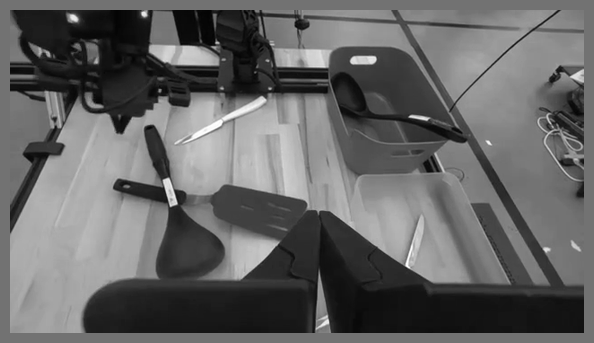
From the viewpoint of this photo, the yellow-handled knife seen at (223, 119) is 61.2 centimetres away.
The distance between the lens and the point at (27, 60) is 64.1 centimetres.
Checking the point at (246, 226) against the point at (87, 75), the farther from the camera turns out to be the point at (246, 226).
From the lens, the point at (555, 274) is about 139.7 centimetres away.
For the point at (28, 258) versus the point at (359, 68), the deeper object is the point at (359, 68).
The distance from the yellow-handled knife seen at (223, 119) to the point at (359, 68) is 32.2 centimetres.
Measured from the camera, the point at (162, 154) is 52.7 centimetres away.
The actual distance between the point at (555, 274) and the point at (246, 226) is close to 168.3 centimetres.
